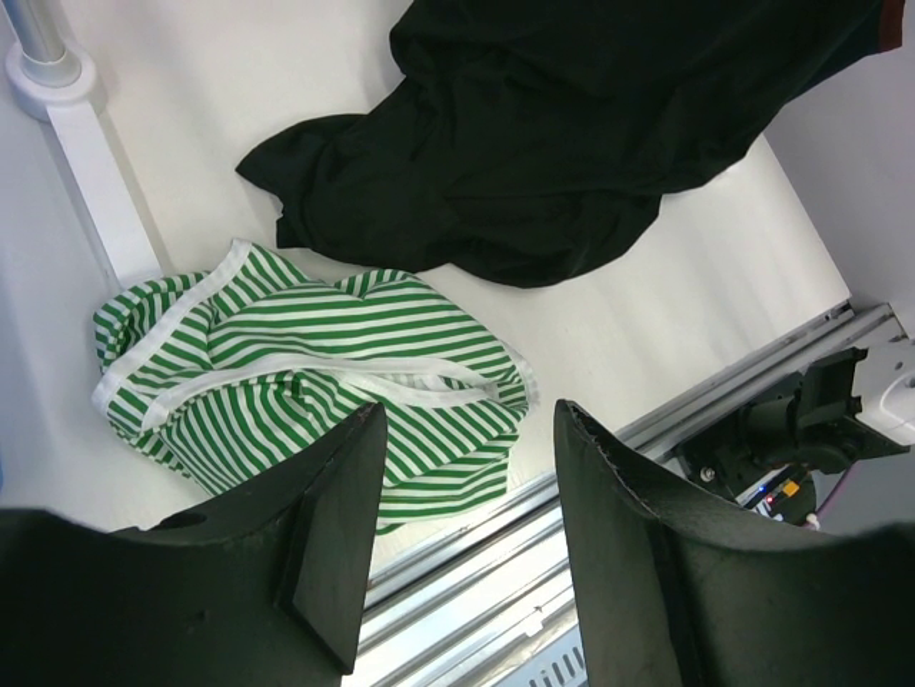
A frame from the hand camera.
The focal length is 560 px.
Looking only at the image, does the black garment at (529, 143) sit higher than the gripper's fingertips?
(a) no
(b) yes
(b) yes

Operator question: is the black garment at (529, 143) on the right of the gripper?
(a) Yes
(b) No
(a) Yes

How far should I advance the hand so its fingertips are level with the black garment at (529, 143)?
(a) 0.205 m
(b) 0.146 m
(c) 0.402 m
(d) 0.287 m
(c) 0.402 m

